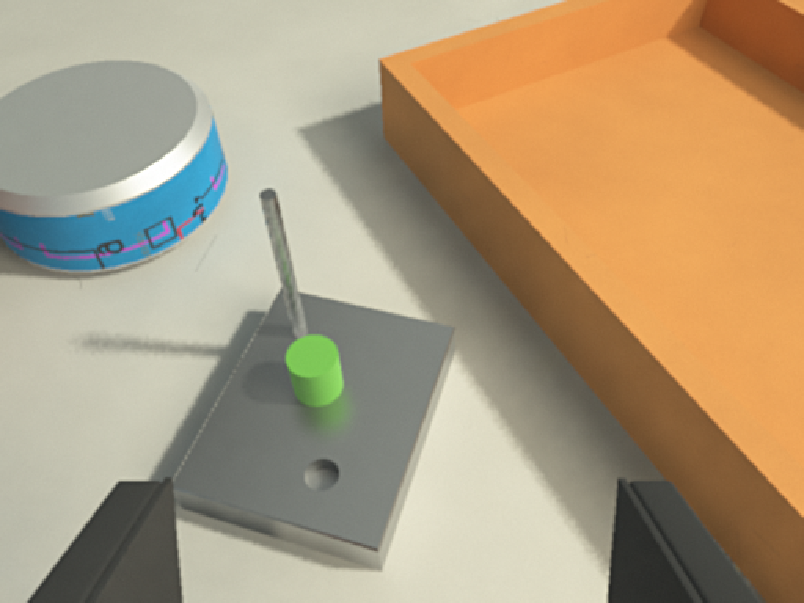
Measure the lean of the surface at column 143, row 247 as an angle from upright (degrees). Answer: 0 degrees
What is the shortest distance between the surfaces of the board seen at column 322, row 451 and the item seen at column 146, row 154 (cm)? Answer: 5.0cm
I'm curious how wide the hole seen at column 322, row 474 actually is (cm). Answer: 0.9cm
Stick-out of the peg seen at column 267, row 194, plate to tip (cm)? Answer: 5.4cm
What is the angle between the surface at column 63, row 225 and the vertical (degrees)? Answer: 0 degrees
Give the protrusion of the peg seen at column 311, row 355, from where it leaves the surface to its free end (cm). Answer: 1.4cm
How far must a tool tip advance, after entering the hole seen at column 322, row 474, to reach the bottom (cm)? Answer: 0.6cm
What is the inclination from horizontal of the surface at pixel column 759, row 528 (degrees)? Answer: 90 degrees
